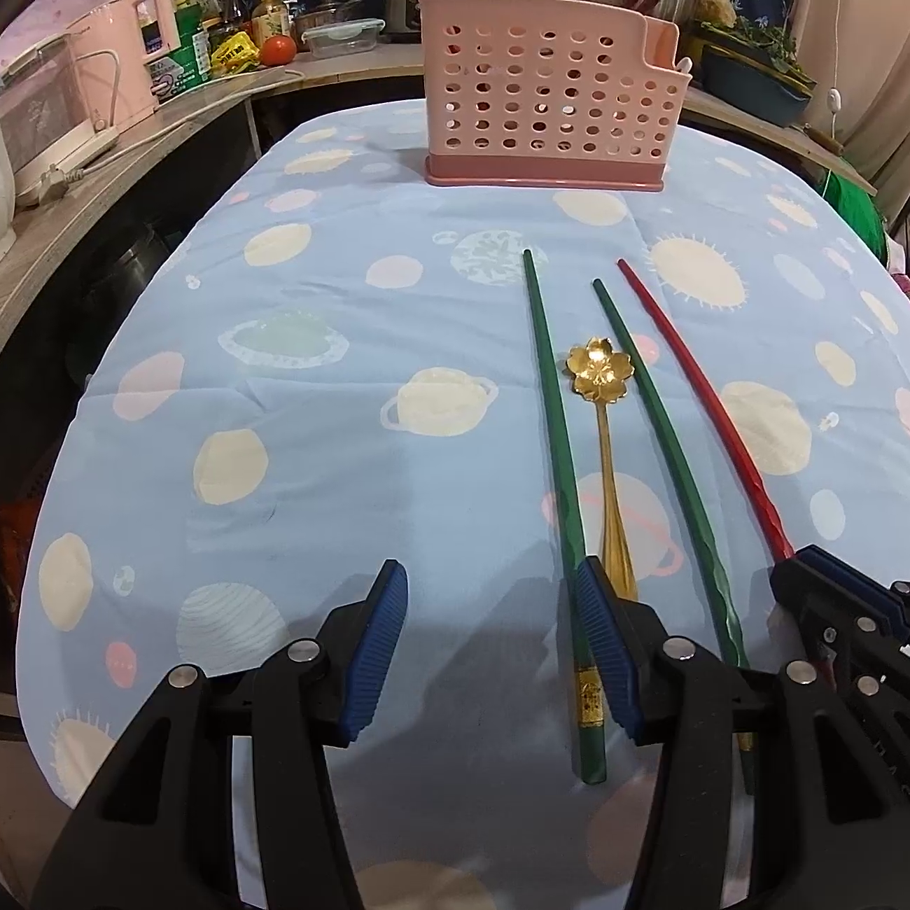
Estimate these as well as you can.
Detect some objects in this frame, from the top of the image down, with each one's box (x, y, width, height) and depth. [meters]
- green chopstick: [523, 250, 84, 535]; 0.105 m
- red chopstick: [617, 258, 177, 304]; 0.146 m
- green chopstick: [593, 279, 156, 389]; 0.126 m
- gold flower spoon: [566, 338, 72, 263]; 0.171 m

